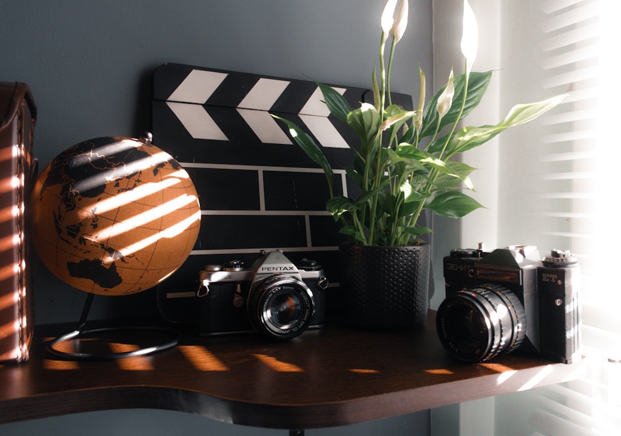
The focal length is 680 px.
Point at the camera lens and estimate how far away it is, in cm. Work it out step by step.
Position in the image: (481, 322)
Edge pixels: (437, 330), (525, 315)
Span in pixels = √((525 - 437)² + (330 - 315)²) = 89 px
Actual span ≈ 8.2 cm
Distance = focal length · actual span / span in pixels = 680 · 8.2 / 89 = 62.7 cm
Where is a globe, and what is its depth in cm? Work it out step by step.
Position in the image: (114, 215)
Edge pixels: (31, 223), (199, 208)
Span in pixels = √((199 - 31)² + (223 - 208)²) = 169 px
Actual span ≈ 15.5 cm
Distance = focal length · actual span / span in pixels = 680 · 15.5 / 169 = 62.4 cm
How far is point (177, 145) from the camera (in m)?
0.790
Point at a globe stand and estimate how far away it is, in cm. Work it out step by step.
Position in the image: (108, 356)
Edge pixels: (46, 343), (178, 340)
Span in pixels = √((178 - 46)² + (343 - 340)²) = 132 px
Actual span ≈ 12.8 cm
Distance = focal length · actual span / span in pixels = 680 · 12.8 / 132 = 65.9 cm
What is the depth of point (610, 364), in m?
0.708
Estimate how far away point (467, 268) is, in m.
0.693
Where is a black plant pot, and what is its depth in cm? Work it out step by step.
Position in the image: (385, 285)
Edge pixels: (340, 282), (428, 288)
Span in pixels = √((428 - 340)² + (288 - 282)²) = 88 px
Actual span ≈ 9.5 cm
Distance = focal length · actual span / span in pixels = 680 · 9.5 / 88 = 73.4 cm
